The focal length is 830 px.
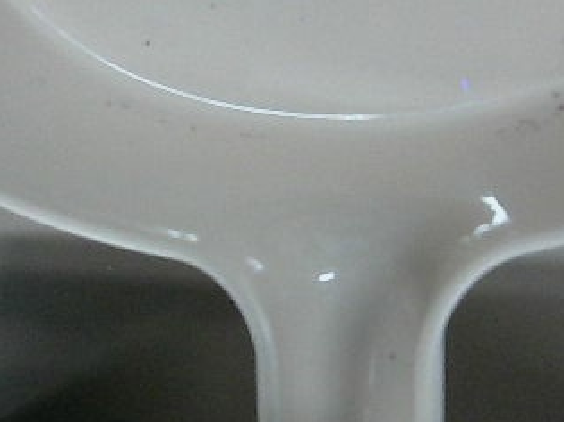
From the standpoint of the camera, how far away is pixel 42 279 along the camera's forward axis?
9.94 inches

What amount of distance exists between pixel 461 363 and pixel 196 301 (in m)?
0.081

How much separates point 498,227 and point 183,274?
0.353ft

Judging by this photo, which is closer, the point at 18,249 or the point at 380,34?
the point at 380,34

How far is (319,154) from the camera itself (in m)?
0.184

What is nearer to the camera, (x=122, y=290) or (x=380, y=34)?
(x=380, y=34)

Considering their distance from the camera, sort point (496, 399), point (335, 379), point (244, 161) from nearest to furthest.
point (335, 379), point (244, 161), point (496, 399)

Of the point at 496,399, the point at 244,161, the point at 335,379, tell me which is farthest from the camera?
the point at 496,399

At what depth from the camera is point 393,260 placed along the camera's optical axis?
16.0cm

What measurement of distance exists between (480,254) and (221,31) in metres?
0.081

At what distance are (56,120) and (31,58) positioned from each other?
1.8cm

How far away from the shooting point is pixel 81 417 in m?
0.274

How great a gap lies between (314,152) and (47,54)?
0.212ft

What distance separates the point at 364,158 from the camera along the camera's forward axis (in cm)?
18.2

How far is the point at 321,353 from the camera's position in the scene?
0.493 ft

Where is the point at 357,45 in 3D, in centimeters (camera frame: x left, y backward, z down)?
(-1.7, -19.5, -3.8)

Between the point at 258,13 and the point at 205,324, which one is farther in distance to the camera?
the point at 205,324

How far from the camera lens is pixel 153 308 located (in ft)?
0.823

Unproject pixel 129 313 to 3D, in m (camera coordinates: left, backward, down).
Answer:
(0.047, -0.253, 0.032)

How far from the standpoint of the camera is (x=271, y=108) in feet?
0.646

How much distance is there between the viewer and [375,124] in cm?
19.4

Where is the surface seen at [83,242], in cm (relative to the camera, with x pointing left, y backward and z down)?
(5.9, -24.5, 0.9)

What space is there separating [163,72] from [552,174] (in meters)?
0.090
